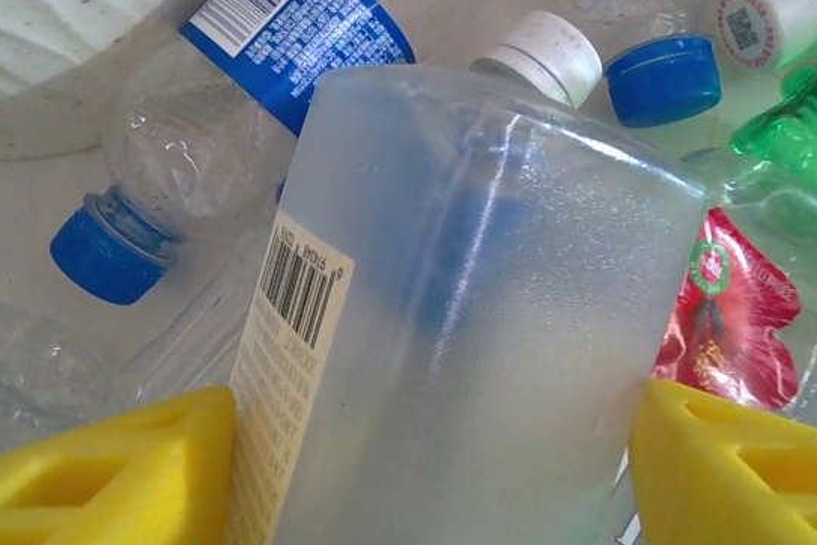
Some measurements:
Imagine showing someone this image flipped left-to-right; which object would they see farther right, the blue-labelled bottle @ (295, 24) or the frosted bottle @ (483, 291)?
The blue-labelled bottle.
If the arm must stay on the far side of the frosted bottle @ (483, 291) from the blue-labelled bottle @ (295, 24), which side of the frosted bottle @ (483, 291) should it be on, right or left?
Right.
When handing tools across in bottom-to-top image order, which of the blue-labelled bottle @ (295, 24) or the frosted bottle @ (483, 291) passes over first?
The frosted bottle.
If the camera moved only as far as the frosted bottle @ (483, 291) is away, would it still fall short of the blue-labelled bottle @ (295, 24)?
Yes.
